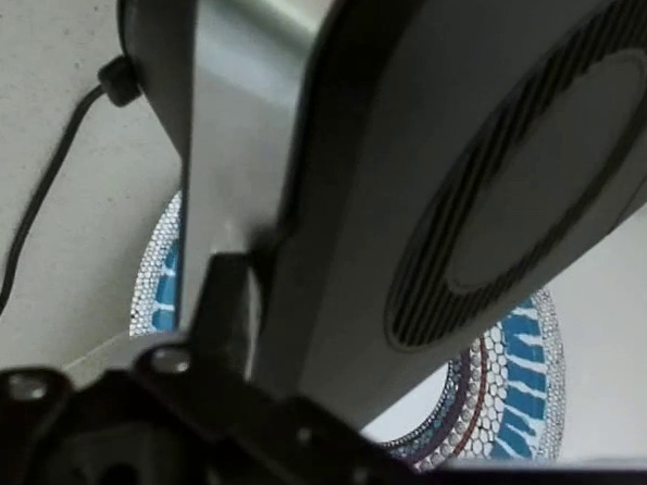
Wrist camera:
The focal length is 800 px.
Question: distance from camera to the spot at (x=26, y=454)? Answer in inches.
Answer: 3.7 in

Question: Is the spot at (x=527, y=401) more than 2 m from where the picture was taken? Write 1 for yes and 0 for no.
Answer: 0

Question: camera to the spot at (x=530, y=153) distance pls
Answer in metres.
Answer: 0.187 m

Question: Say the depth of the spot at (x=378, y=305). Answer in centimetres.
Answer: 18.2 cm

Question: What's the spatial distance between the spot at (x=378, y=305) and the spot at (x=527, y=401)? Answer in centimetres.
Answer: 63.5 cm

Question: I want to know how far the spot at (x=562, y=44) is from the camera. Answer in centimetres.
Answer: 15.8 cm

